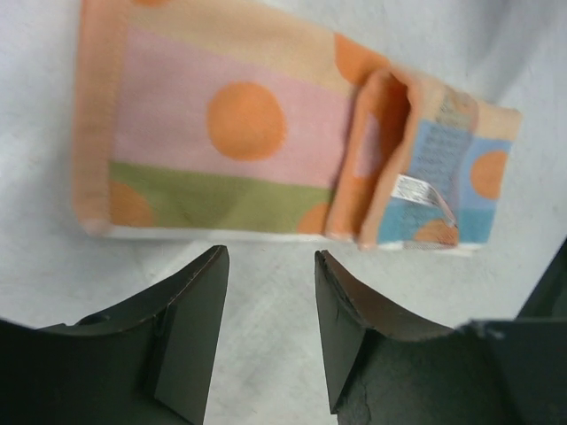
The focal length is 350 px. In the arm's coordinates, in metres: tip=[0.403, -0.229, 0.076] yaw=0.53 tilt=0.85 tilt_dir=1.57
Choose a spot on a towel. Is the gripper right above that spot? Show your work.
Towel: pixel (233, 119)
Spot straight below the gripper: (224, 230)
Gap right in the image ≈ 0.006 m
Gap up in the image ≈ 0.061 m
Image right, in the arm's axes = (cos(yaw), sin(yaw)) = (cos(0.53), sin(0.53)) = (0.863, 0.506)
Image up, in the arm's axes = (-sin(yaw), cos(yaw)) = (-0.506, 0.863)
Move = gap right × image right + gap up × image up = 0.006 × (0.863, 0.506) + 0.061 × (-0.506, 0.863) = (-0.026, 0.056) m
Goal = tip + move = (0.403, -0.229) + (-0.026, 0.056) = (0.377, -0.173) m
Distance to move = √((-0.026)² + 0.056²) = 0.062 m
Lined up (within 0.02 m)? 0.062 ≥ 0.02, so no
